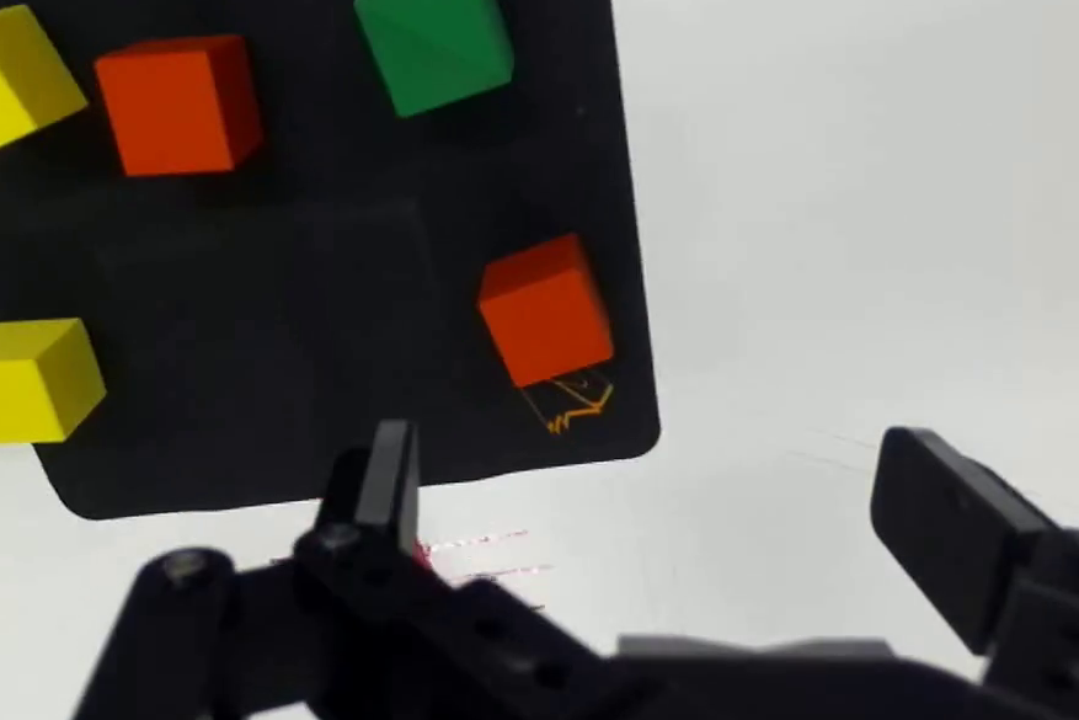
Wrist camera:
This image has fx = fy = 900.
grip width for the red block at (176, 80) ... 6.2 centimetres
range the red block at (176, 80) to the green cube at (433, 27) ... 10.8 centimetres
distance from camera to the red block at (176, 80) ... 36.4 centimetres
